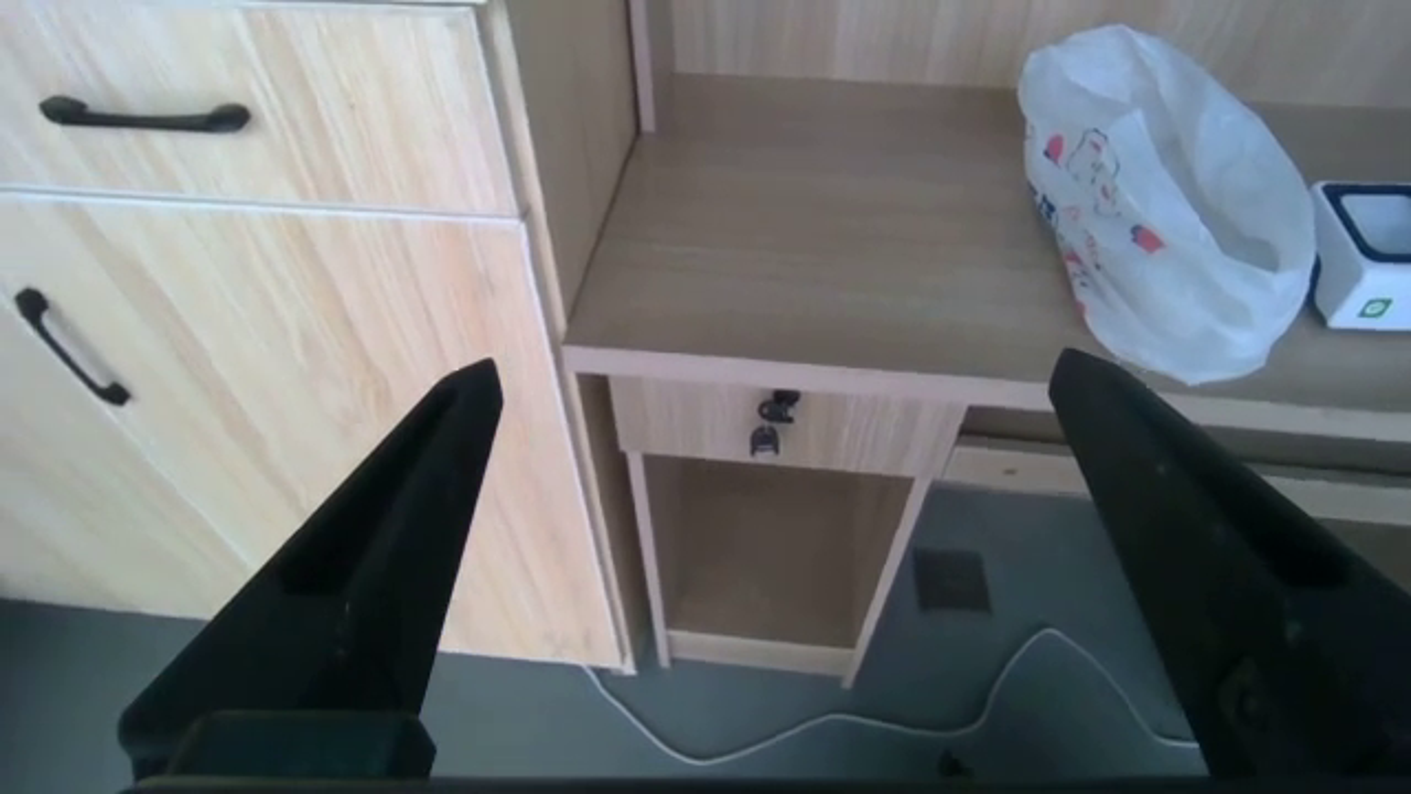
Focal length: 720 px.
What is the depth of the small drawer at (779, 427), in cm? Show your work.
True size ≈ 28.7 cm
Edges: (615, 415), (949, 441)
Apparent size = √((949 - 615)² + (441 - 415)²) = 335 px
Distance = focal length · true size / apparent size = 720 · 28.7 / 335 = 61.7 cm
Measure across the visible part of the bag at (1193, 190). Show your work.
True size ≈ 19.4 cm
Edges: (1059, 246), (1283, 153)
Apparent size = √((1283 - 1059)² + (246 - 153)²) = 243 px
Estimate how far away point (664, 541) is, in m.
0.918
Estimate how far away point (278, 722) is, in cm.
6.5
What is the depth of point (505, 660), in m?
1.146
